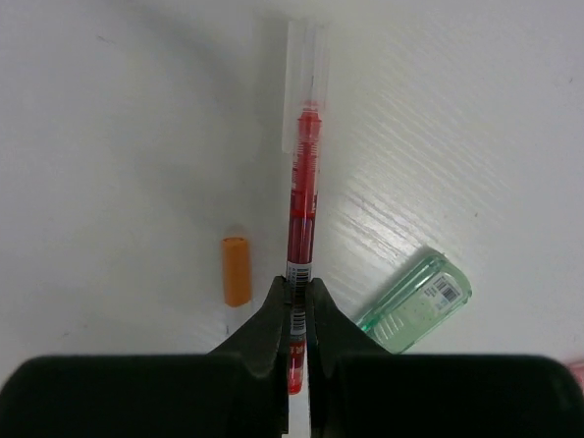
farther one between the surface at (294, 271) and the surface at (328, 101): The surface at (328, 101).
point-to-point distance the surface at (252, 165)–the surface at (294, 271): 6 centimeters.
the surface at (41, 165) ↔ the surface at (462, 271) distance: 20 centimeters.
camera-to-surface at (37, 27) distance: 17 centimeters.
measured depth of the surface at (252, 165): 18 centimeters.
the surface at (518, 46) to the surface at (328, 101) dist: 9 centimeters.
the surface at (41, 165) distance from viewpoint: 18 centimeters.
